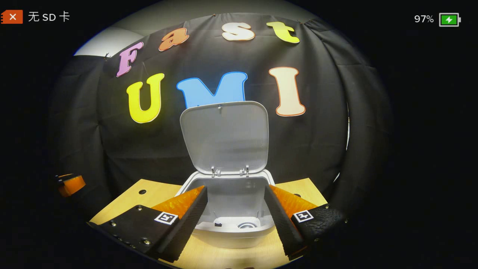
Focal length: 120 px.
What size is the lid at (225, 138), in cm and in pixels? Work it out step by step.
True span ≈ 19.7 cm
Opposite edges: (184, 141), (268, 135)
Apparent span = √((268 − 184)² + (141 − 135)²) = 84 px
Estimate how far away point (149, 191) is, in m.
0.49
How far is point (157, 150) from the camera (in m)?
0.58
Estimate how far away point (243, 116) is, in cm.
24.2
